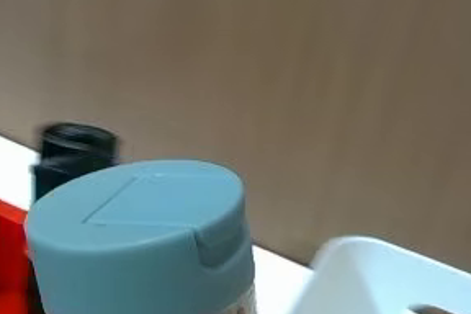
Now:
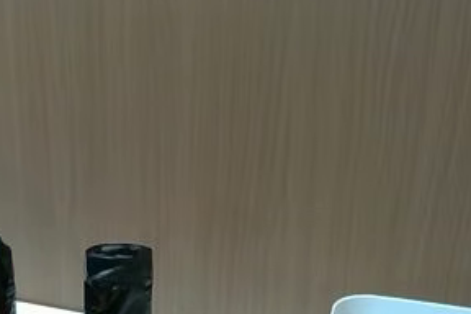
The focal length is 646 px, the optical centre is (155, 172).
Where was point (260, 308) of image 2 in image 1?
[271, 210]
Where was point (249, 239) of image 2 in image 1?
[272, 134]
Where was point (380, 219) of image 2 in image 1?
[429, 145]
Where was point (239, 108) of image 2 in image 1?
out of view
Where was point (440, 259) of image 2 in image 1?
out of view
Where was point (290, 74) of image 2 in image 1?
out of view
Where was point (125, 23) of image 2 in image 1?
out of view
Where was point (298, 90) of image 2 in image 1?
out of view
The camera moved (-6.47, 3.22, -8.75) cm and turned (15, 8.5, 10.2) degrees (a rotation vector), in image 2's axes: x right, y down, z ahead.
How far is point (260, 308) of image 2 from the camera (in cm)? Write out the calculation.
In image 1: (271, 210)
Lens distortion: small
Corrected for the turn = (271, 210) rotated by (-15, -8.5, -10.2) degrees = (198, 370)
Disparity in x = 198 - 260 = -62 px
Pixels from centre = 198 - 155 = 43 px
Depth = (focal length * move right - pixels from centre * move ahead) / disparity = (646 * (-6.47) - 43 * (-8.75)) / (-62) = (-4179.62 - (-376.25)) / (-62) = -3803.37 / (-62) = 61.3 cm
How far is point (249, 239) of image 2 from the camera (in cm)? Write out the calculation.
In image 1: (272, 134)
Lens distortion: small
Corrected for the turn = (272, 134) rotated by (-15, -8.5, -10.2) degrees = (183, 292)
Disparity in x = 183 - 249 = -66 px
Pixels from centre = 183 - 155 = 28 px
Depth = (focal length * move right - pixels from centre * move ahead) / disparity = (646 * (-6.47) - 28 * (-8.75)) / (-66) = (-4179.62 - (-245)) / (-66) = -3934.62 / (-66) = 59.6 cm
